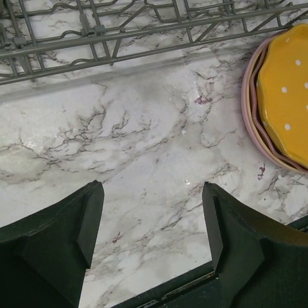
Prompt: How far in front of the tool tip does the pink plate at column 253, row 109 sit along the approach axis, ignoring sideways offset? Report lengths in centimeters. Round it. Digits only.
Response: 16

